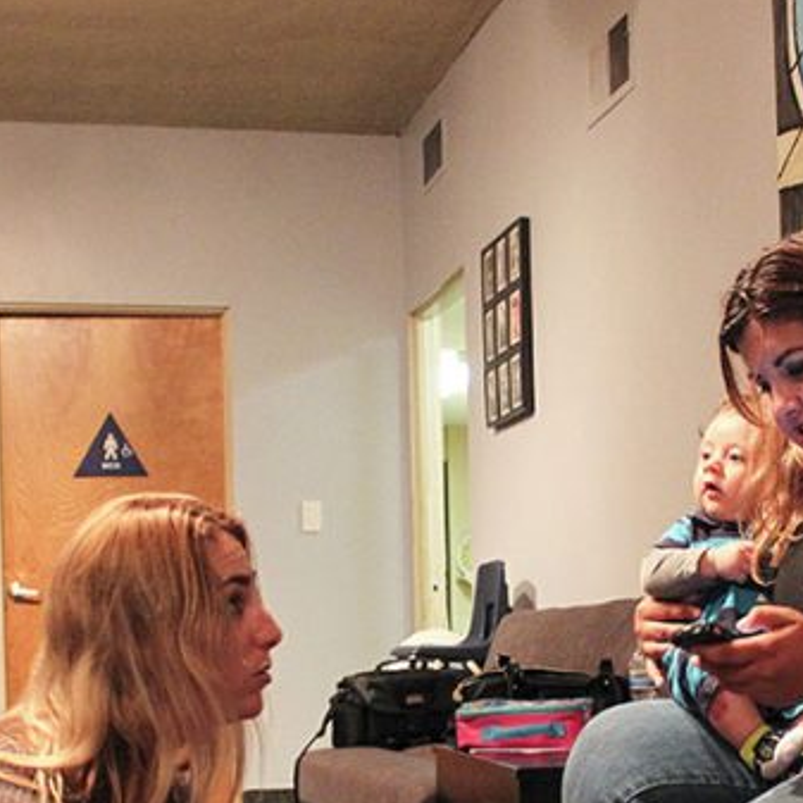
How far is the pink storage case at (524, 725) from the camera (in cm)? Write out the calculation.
Endpoints: (454, 717), (593, 715)
Real span ≈ 25.6 cm
Span in the image = √((593 − 454)² + (717 − 715)²) = 139 px
Focal length ≈ 1790 px
Depth = focal length × real span / span in the image = 1790 × 25.6 / 139 = 329.7 cm
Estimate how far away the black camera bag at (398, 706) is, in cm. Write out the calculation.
Endpoints: (329, 706), (457, 706)
Real span ≈ 35.0 cm
Span in the image = 457 − 329 = 128 px
Depth = focal length × real span / span in the image = 1790 × 35.0 / 128 = 489.5 cm
